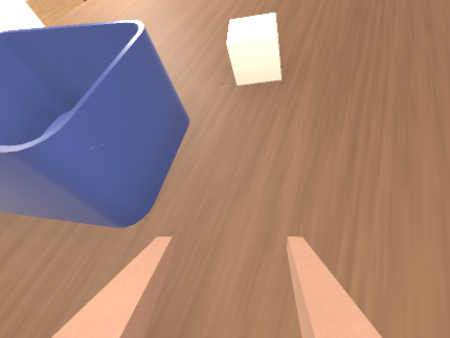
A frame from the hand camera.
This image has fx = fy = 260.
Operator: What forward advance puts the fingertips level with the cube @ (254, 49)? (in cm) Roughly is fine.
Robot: 14 centimetres
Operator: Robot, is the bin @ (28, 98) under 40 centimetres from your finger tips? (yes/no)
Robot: yes
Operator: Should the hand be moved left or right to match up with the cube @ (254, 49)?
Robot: right
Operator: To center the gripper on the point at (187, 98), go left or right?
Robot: left
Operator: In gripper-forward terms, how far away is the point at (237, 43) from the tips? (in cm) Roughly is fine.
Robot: 14 centimetres
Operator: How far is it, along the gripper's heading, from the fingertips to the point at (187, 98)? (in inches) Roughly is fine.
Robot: 6 inches
